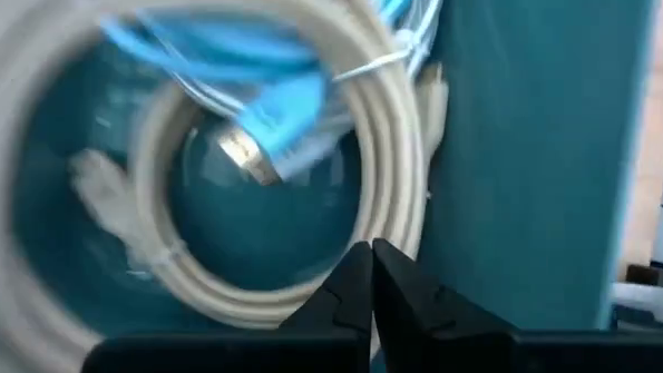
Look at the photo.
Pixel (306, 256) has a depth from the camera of 18.5 centimetres.
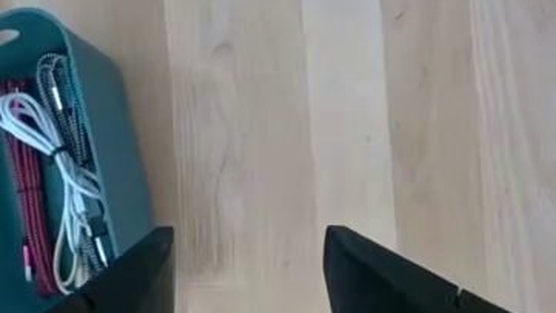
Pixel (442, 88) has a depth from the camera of 30.7 centimetres.
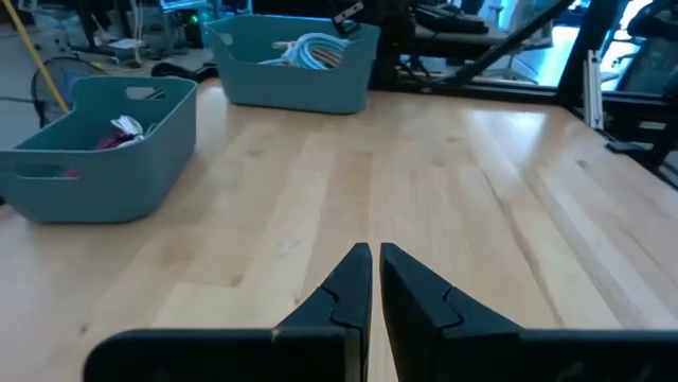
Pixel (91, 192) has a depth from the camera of 28.5 centimetres.
